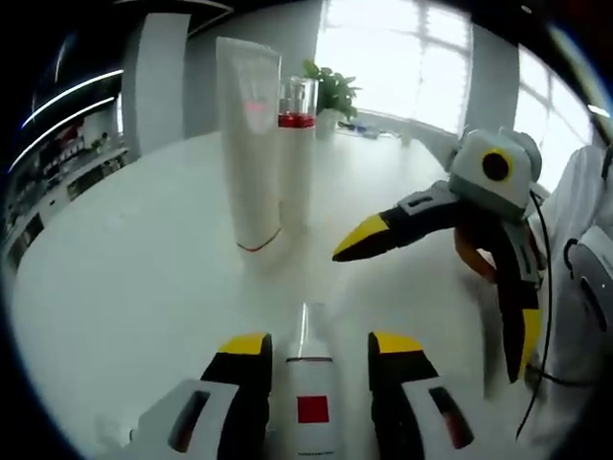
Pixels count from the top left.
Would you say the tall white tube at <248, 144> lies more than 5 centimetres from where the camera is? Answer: yep
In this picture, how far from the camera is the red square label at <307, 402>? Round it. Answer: I'd say 8 centimetres.
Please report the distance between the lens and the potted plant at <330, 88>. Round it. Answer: Maybe 69 centimetres.
